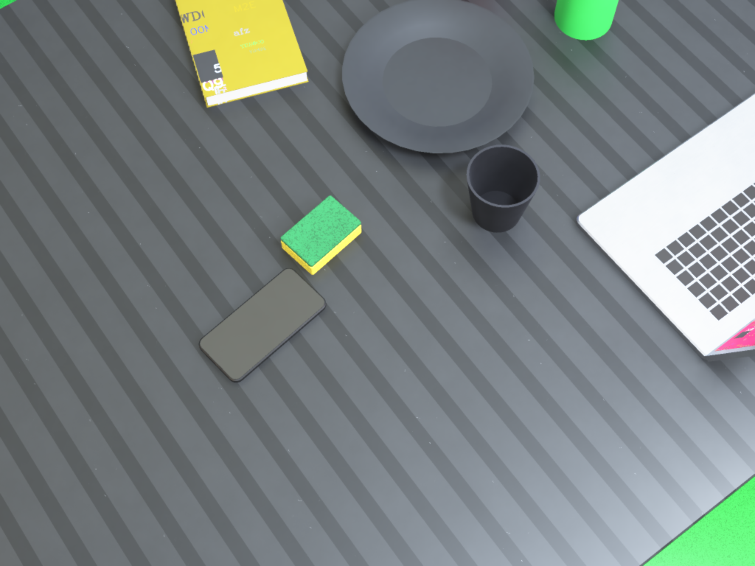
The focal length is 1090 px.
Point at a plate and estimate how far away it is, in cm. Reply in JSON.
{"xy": [438, 75], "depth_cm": 147.1}
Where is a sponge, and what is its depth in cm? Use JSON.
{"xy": [321, 234], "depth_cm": 133.7}
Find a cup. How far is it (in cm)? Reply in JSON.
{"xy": [500, 186], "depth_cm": 138.3}
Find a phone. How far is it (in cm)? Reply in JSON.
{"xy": [262, 325], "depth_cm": 130.4}
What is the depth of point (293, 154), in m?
1.42
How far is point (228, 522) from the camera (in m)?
1.21
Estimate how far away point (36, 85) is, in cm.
146.9
